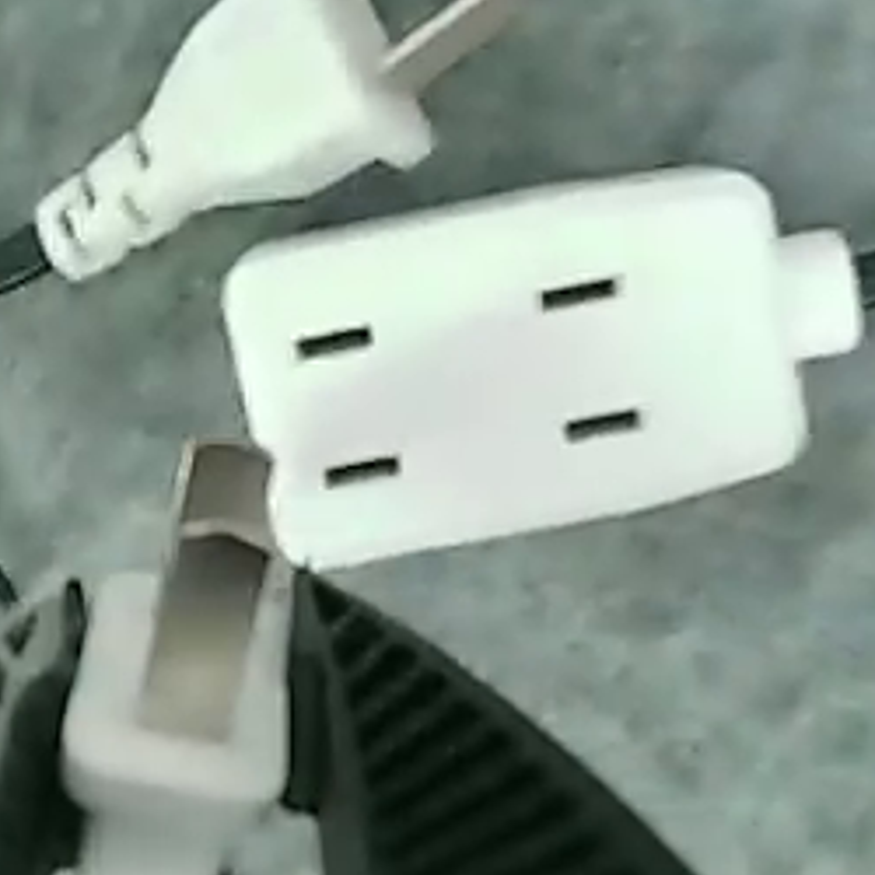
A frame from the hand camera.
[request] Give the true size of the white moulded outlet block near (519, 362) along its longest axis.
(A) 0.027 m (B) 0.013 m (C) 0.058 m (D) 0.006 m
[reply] C
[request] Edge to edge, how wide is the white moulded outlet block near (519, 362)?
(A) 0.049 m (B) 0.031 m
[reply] B
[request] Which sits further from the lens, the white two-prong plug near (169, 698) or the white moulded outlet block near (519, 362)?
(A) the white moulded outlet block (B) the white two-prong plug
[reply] A
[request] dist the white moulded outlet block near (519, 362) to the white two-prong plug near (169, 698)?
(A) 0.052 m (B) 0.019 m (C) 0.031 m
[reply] A
